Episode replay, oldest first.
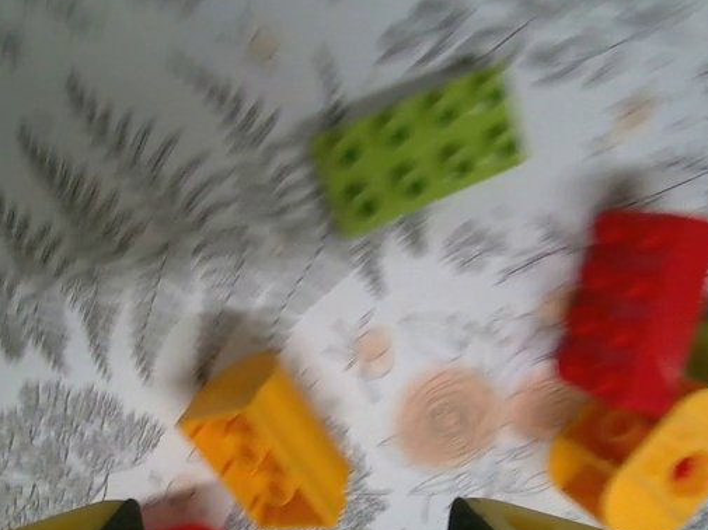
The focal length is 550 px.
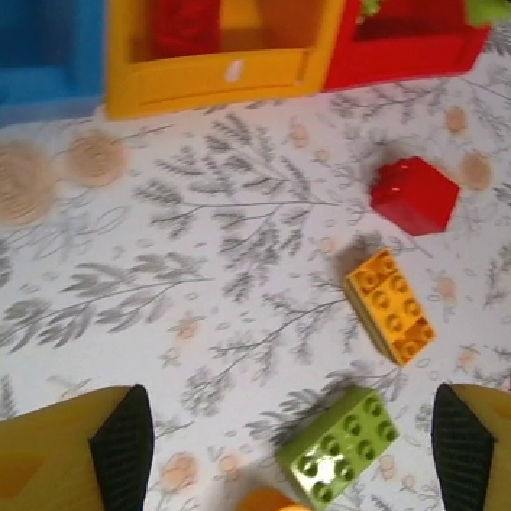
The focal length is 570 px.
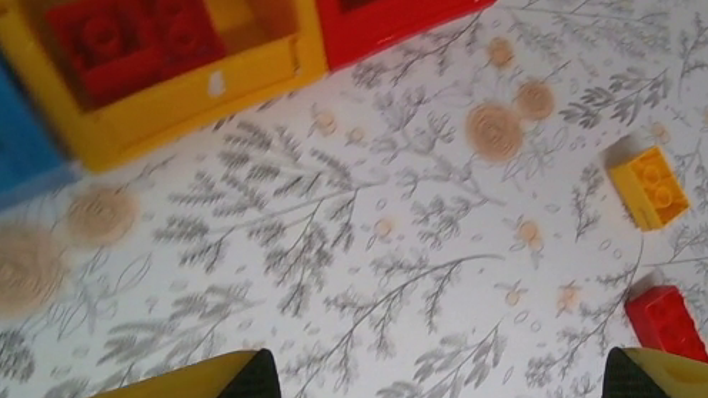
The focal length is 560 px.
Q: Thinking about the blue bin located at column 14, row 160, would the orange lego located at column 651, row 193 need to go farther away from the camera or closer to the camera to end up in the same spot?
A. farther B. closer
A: B
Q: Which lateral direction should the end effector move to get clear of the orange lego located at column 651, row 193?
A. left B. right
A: A
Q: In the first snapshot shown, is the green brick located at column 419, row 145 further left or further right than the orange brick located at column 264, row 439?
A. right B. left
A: A
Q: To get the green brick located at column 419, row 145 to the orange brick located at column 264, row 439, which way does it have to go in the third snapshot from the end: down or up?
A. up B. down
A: B
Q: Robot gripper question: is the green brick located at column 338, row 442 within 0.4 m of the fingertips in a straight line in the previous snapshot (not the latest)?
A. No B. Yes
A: B
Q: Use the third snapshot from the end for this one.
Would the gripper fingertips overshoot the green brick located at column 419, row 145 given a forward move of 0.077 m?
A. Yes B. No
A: B
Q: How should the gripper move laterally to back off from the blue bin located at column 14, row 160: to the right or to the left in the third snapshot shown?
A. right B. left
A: A
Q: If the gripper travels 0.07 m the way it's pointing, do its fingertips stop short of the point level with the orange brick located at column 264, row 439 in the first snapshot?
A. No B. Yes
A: A
